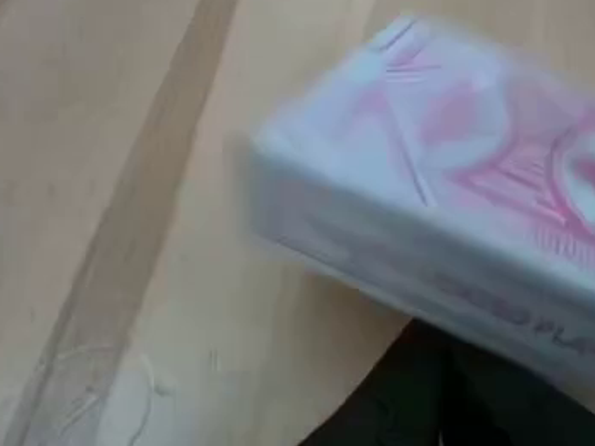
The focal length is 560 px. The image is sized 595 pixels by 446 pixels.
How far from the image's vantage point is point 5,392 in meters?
0.114

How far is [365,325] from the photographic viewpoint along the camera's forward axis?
0.115m

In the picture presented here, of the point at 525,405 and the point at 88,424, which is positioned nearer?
the point at 525,405

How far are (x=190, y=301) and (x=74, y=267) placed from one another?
0.084 feet

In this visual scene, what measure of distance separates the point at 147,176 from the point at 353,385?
6.6 cm

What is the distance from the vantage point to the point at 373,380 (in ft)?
0.245

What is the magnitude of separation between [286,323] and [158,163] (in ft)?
0.159

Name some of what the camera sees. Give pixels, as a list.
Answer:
- red-and-white patterned card pack (558, 291)

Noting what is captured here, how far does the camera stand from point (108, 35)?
15.1 cm

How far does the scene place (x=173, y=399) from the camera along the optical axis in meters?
0.111

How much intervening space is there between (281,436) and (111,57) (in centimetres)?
10.1

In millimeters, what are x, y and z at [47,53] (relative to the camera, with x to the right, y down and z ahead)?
(-60, -41, 148)

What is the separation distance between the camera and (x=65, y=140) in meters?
0.138

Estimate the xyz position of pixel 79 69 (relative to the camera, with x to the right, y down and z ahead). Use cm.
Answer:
(-5.2, -3.7, 14.6)

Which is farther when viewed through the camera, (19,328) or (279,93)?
(279,93)

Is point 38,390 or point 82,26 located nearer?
point 38,390

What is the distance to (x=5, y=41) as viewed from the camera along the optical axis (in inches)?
5.93

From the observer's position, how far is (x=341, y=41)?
0.483ft
